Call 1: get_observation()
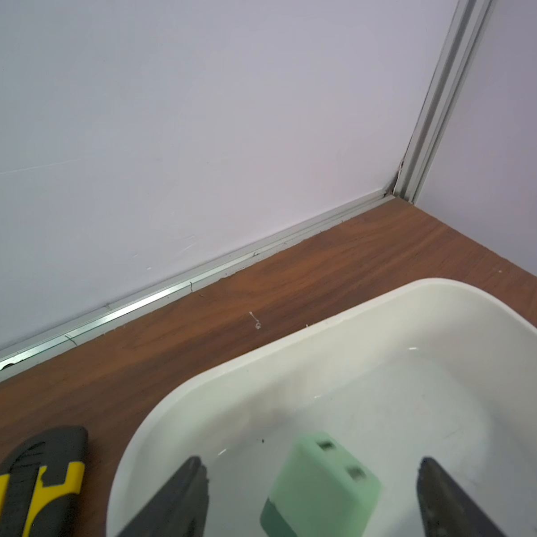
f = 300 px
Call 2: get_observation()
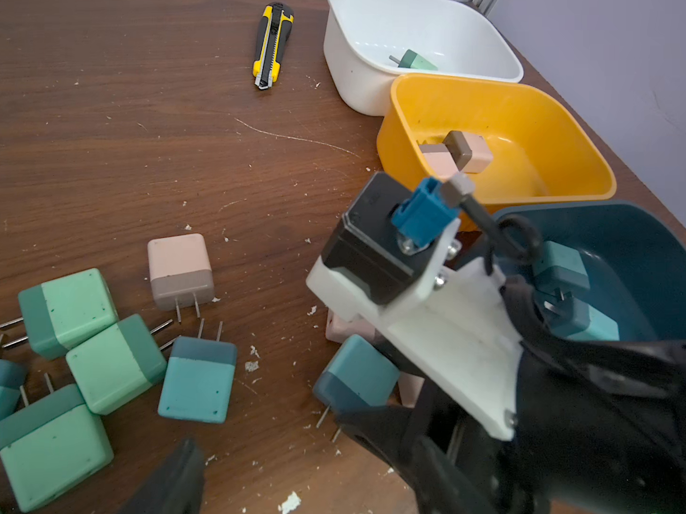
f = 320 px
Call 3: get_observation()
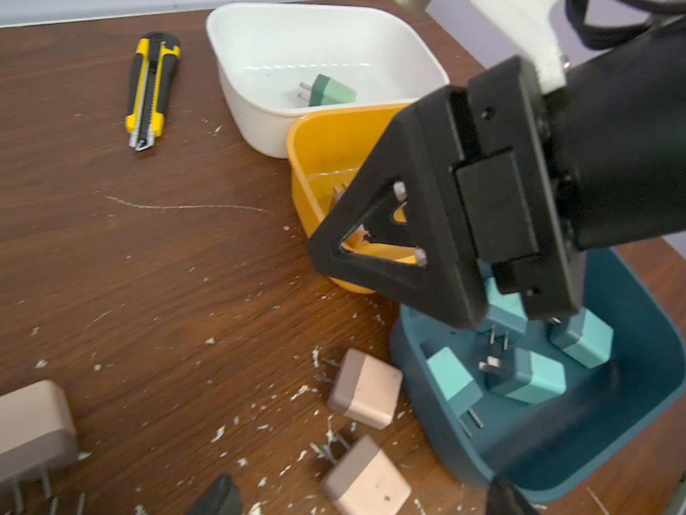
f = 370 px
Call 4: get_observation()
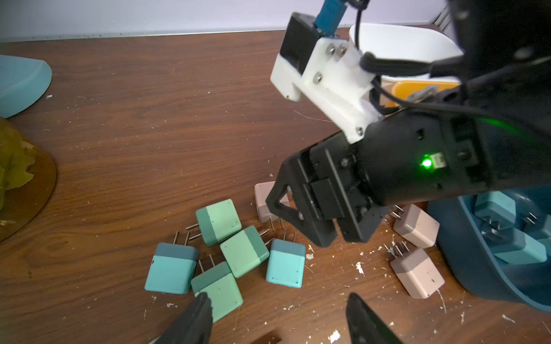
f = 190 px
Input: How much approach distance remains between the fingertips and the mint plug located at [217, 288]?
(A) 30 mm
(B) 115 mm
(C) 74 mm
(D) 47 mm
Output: C
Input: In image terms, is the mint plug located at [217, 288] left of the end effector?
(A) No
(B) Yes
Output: B
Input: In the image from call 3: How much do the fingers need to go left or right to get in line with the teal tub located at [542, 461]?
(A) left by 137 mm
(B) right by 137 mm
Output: B
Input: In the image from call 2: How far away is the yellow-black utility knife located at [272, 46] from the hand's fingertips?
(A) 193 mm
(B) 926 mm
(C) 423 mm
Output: C
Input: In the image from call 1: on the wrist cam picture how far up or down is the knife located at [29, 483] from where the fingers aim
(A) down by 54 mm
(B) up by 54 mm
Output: A
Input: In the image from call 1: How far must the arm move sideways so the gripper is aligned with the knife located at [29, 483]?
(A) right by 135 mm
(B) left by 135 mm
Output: B
